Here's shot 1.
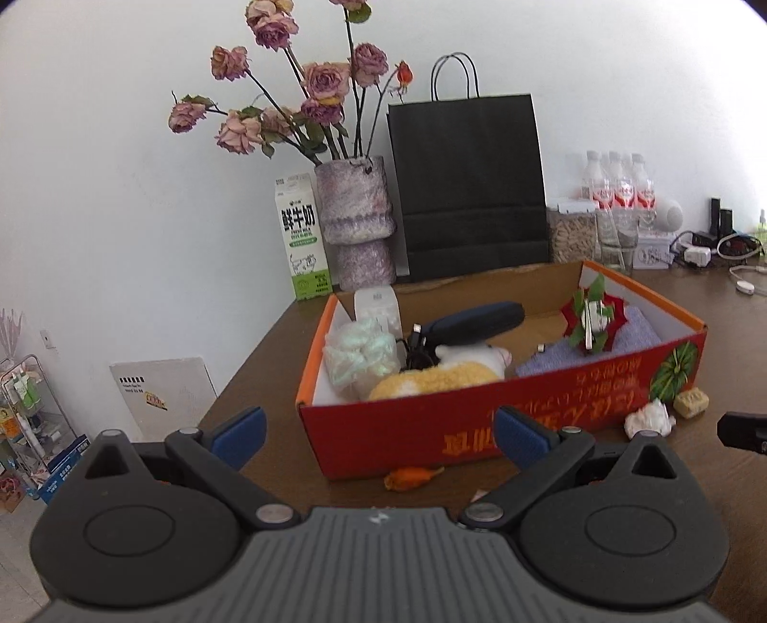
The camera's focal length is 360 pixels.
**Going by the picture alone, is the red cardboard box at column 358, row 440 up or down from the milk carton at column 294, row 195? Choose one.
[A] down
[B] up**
A

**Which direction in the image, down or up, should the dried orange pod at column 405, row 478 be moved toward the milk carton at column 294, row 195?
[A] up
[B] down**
A

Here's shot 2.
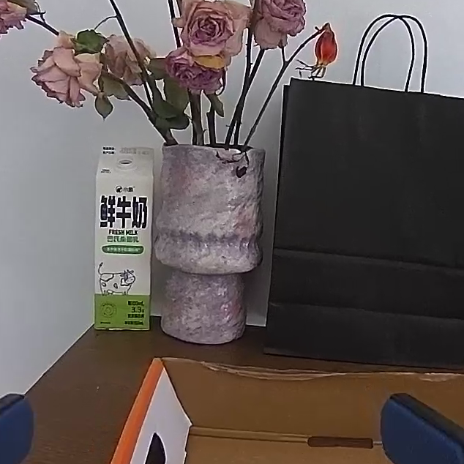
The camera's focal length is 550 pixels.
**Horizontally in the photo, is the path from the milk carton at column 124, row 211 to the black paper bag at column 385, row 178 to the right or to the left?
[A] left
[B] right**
B

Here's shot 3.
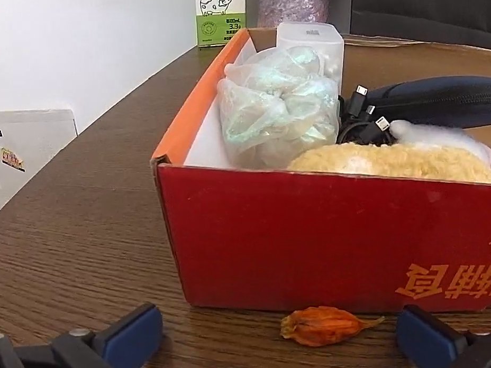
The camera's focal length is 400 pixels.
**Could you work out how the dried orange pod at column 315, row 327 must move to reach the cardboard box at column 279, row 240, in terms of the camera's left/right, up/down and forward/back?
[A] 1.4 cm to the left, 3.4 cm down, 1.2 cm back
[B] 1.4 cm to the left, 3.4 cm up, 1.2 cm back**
B

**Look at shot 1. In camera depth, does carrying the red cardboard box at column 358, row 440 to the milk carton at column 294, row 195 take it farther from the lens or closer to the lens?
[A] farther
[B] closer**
A

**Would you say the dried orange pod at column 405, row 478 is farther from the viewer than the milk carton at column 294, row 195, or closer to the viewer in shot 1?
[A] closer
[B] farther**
A

